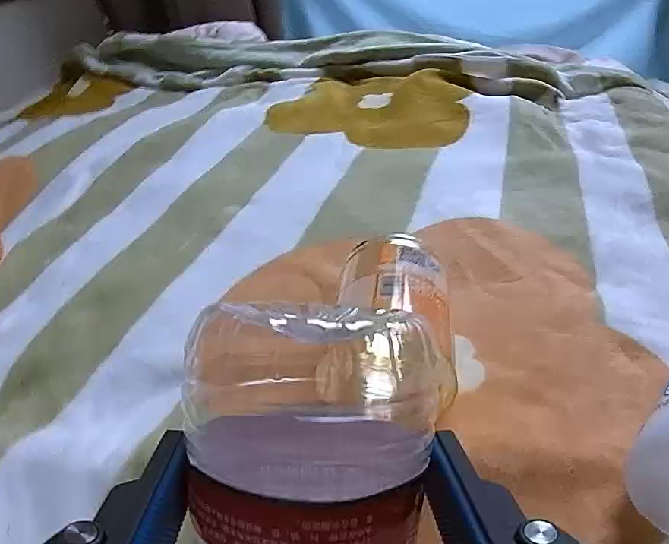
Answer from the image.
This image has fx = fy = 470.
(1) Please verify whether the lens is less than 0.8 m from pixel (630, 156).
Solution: yes
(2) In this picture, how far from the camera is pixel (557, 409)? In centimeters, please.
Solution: 19.4
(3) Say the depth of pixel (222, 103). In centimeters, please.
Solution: 60.1
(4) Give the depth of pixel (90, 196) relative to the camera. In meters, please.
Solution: 0.439
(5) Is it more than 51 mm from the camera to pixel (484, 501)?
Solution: yes
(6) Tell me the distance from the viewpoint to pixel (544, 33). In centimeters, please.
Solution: 90.4
